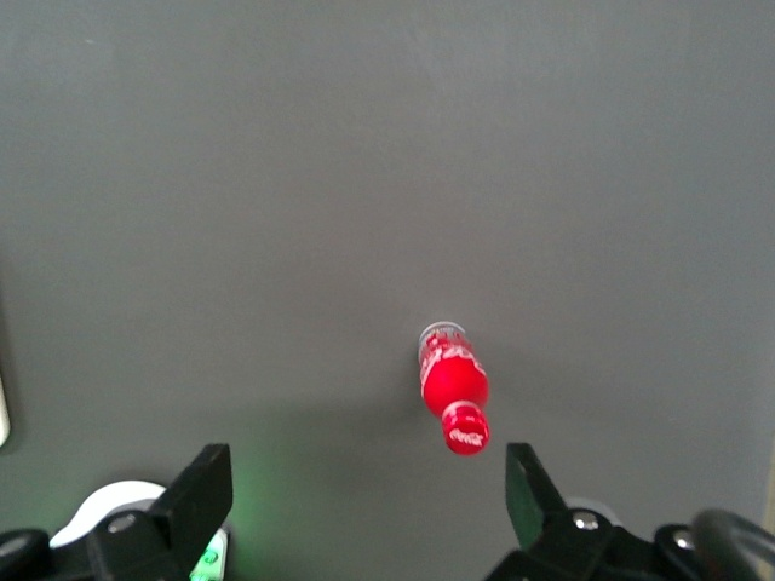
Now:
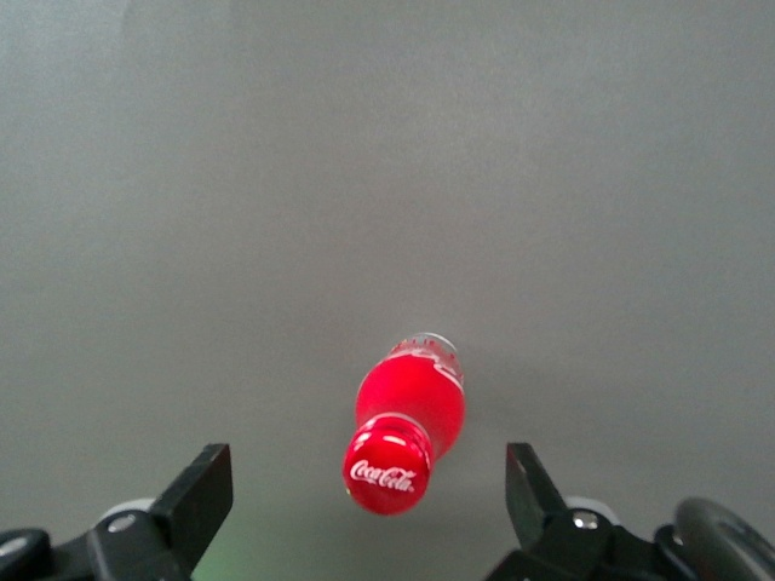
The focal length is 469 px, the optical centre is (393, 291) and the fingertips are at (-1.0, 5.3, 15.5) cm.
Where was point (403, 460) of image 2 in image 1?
[476, 429]
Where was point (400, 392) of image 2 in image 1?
[464, 387]
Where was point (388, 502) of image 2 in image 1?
[468, 450]
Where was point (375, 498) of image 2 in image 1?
[462, 448]
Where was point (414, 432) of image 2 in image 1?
[479, 413]
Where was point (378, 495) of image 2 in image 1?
[463, 447]
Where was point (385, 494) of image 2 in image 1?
[467, 446]
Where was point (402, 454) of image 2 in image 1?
[476, 426]
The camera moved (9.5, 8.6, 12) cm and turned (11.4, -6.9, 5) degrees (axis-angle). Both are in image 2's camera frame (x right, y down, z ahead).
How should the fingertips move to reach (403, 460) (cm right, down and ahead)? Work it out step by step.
Same point in image 1: (476, 429)
Lens distortion: small
With the camera's turn undone = (476, 429) rotated by (-11.4, 6.9, -5) degrees = (563, 533)
Parallax in x = 563 − 403 = 160 px
Pixels from centre = 563 − 393 = 170 px
Depth = (focal length × move right − pixels from centre × move ahead) / parallax = (469 × 9.5 − 170 × 12) / 160 = (4455.5 − 2040) / 160 = 2415.5 / 160 = 15.1 cm
Right of the camera = (x − centre x) × depth / focal length = (403 − 393) × 15.1 / 469 = 0.3 cm
Down from the camera = (y − centre y) × depth / focal length = (460 − 291) × 15.1 / 469 = 5.4 cm
From the fingertips = (right, down, depth) − fingertips = (0.3, 5.4, 15.1) − (-1.0, 5.3, 15.5) = (1.3, 0.1, -0.4) cm
Would closing now pinch that exact spot? yes
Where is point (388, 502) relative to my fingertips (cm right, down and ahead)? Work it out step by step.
Same point in image 1: (468, 450)
Lens distortion: small
With the camera's turn undone = (468, 450) rotated by (-11.4, 6.9, -5) degrees = (558, 559)
Parallax in x = 558 − 388 = 170 px
Pixels from centre = 558 − 393 = 165 px
Depth = (focal length × move right − pixels from centre × move ahead) / parallax = (469 × 9.5 − 165 × 12) / 170 = (4455.5 − 1980) / 170 = 2475.5 / 170 = 14.6 cm
Right of the camera = (x − centre x) × depth / focal length = (388 − 393) × 14.6 / 469 = -0.2 cm
Down from the camera = (y − centre y) × depth / focal length = (502 − 291) × 14.6 / 469 = 6.6 cm
From the fingertips = (right, down, depth) − fingertips = (-0.2, 6.6, 14.6) − (-1.0, 5.3, 15.5) = (0.8, 1.3, -0.9) cm
Would closing now pinch that exact spot? maybe
